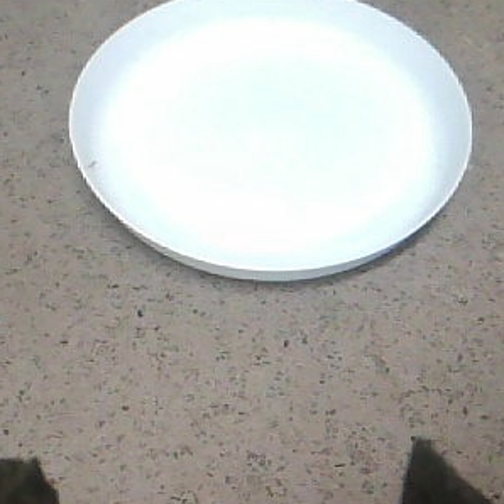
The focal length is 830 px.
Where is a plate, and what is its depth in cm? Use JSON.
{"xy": [276, 132], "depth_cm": 39.6}
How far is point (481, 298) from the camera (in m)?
0.351
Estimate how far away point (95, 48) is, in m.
0.433
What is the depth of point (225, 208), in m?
0.369
